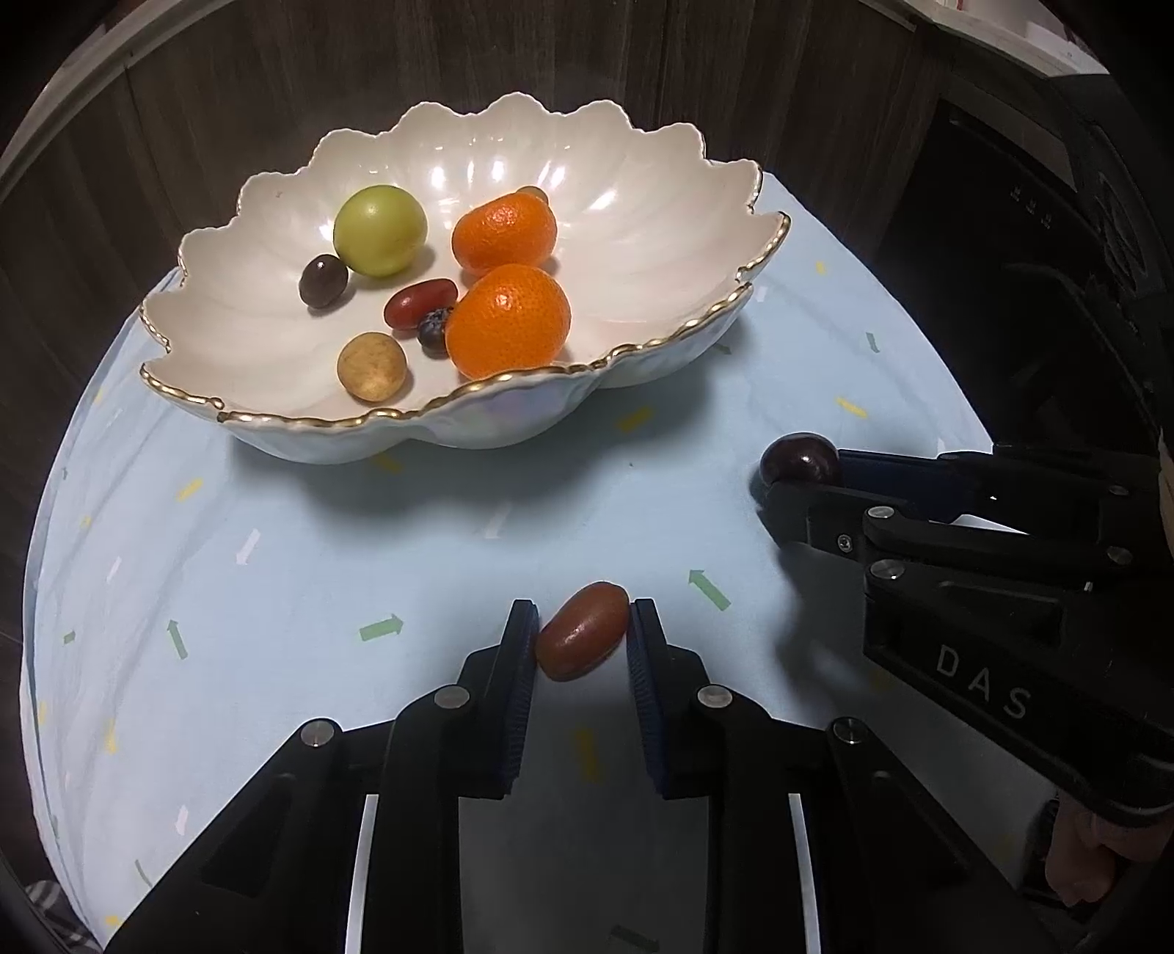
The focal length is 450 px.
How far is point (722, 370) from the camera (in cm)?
17.8
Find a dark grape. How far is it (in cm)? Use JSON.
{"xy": [322, 281], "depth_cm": 17.2}
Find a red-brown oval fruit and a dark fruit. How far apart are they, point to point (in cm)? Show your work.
Red-brown oval fruit: at (582, 644), depth ≈ 11.2 cm
Dark fruit: at (799, 458), depth ≈ 12.8 cm
Gap in the image plane ≈ 8.4 cm
Depth gap = 12.8 - 11.2 = 1.6 cm
Distance = √(gap in the image plane² + depth gap²) = √(8.4² + 1.6²) = 8.6 cm
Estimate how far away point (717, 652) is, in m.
0.126
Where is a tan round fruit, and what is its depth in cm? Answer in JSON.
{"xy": [372, 366], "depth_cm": 14.4}
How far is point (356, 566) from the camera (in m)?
0.135
